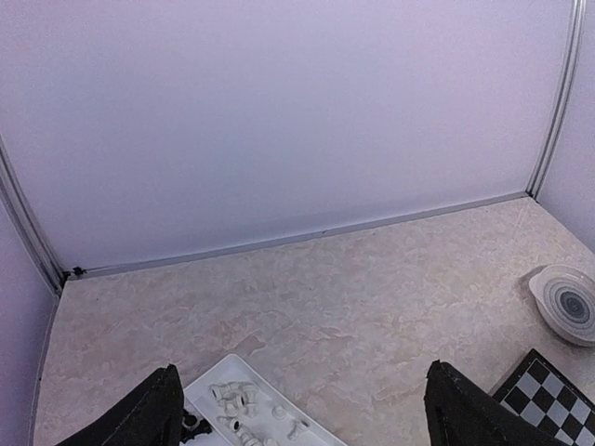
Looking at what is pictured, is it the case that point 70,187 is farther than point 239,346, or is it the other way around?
point 70,187

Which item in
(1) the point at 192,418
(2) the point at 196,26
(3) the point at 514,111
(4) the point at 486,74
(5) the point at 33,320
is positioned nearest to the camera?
(1) the point at 192,418

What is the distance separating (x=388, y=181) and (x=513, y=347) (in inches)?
15.22

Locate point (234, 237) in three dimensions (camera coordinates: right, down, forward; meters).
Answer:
(-0.120, 0.026, 0.611)

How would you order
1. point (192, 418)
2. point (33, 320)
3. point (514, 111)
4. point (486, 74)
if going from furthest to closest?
point (514, 111) → point (486, 74) → point (33, 320) → point (192, 418)

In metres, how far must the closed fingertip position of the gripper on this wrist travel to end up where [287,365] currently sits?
0.34

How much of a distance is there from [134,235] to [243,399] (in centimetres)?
35.5

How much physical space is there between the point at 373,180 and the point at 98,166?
0.49 metres

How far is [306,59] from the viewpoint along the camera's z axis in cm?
45.3

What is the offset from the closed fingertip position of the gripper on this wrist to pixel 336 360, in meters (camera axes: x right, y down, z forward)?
(0.048, 0.130, 0.314)

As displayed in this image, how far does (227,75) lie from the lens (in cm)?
43.7

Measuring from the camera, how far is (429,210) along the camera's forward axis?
2.295 feet

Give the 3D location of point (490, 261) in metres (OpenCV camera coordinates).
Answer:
(0.364, 0.072, 0.549)

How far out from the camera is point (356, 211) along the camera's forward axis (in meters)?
0.66

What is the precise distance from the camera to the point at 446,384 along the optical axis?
7.8 cm

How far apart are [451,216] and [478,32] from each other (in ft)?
1.28

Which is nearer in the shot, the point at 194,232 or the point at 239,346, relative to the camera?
the point at 239,346

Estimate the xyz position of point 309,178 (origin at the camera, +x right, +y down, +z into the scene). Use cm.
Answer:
(1.8, -7.9, 58.0)

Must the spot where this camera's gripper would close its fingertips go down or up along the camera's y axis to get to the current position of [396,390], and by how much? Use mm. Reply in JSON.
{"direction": "down", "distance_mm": 160}

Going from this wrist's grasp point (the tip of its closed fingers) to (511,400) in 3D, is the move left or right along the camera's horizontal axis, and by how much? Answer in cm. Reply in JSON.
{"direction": "right", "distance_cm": 27.2}

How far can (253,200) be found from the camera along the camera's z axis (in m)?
0.58

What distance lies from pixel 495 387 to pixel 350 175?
1.420 feet

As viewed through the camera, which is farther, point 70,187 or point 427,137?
point 427,137

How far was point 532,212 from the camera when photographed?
67.9cm

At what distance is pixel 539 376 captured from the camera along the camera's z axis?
13.18 inches

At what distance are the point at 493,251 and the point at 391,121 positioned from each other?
1.060 feet

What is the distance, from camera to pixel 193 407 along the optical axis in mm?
341
